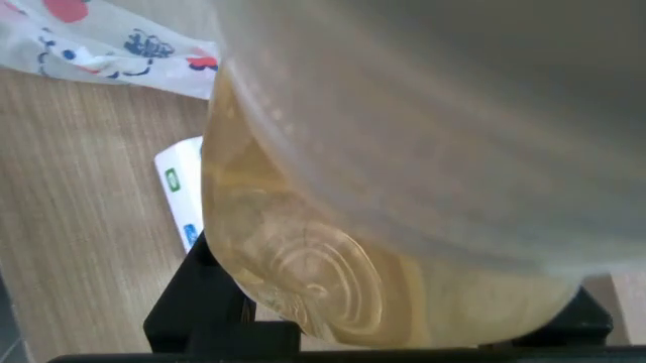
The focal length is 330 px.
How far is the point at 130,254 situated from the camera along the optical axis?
0.805 ft

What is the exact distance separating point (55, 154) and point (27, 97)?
0.042m

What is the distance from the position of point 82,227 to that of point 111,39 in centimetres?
14.5

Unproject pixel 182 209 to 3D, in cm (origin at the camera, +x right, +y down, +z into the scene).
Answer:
(-10.9, 2.3, 25.2)

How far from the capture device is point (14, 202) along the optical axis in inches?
8.19

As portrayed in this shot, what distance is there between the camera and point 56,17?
0.747 feet

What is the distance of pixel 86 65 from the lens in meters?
0.196

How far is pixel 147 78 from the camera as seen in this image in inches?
8.67

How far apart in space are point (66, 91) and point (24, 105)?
2.6cm

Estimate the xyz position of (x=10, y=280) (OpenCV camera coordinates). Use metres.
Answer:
(-0.194, 0.063, 0.201)

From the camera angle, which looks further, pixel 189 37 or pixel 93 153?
pixel 189 37

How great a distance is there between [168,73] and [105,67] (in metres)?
0.037

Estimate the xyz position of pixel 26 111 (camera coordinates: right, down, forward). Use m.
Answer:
(-0.201, -0.046, 0.220)

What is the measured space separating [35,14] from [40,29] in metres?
0.023

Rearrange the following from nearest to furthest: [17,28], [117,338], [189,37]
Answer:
[17,28] < [117,338] < [189,37]

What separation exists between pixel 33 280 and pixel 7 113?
4.37 inches

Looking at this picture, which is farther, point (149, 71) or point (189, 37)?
point (189, 37)

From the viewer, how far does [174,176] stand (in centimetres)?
24.9

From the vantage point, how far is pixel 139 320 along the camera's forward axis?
0.242 m

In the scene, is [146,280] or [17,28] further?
[146,280]

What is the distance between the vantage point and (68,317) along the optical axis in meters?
0.215

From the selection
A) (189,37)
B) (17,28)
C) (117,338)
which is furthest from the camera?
(189,37)

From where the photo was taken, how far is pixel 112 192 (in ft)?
0.804
